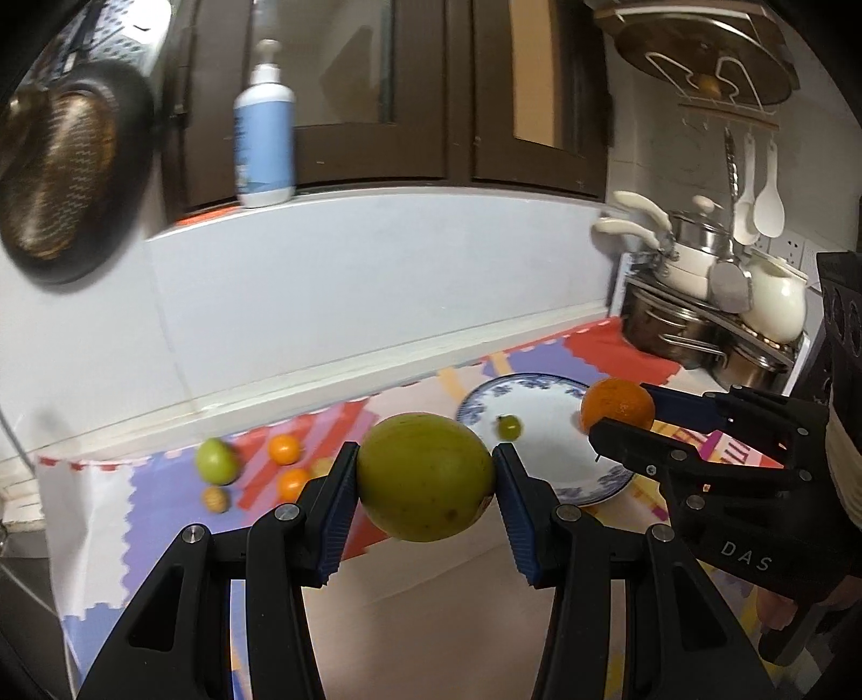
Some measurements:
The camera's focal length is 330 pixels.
<question>Can you tell me if the large yellow-green fruit at <423, 470> is right or left of the blue-and-white plate at <555, 453> in this shot?
A. left
B. right</question>
<answer>A</answer>
<question>For the large yellow-green fruit at <423, 470> to reach the blue-and-white plate at <555, 453>, which depth direction relative to the camera is needed: farther or closer?
A. farther
B. closer</question>
<answer>A</answer>
<question>Across the image, toward the smaller orange at <285, 448>, which way does the large yellow-green fruit at <423, 470> need to go? Left or right?
A. left
B. right</question>
<answer>A</answer>
<question>Would the robot find the large yellow-green fruit at <423, 470> too wide for its fingers, which open to 3 cm?
A. Yes
B. No</question>
<answer>A</answer>
